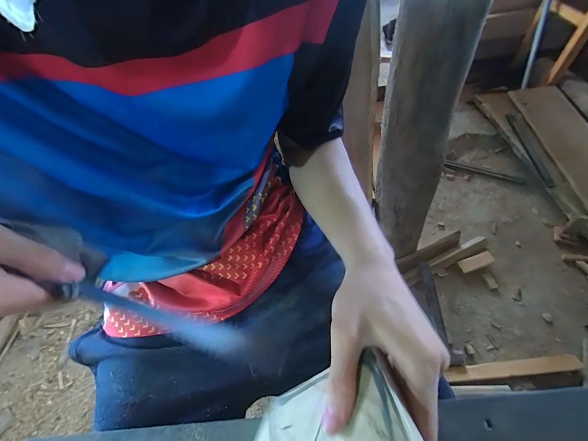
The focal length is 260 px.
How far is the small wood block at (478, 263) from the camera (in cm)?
104.9
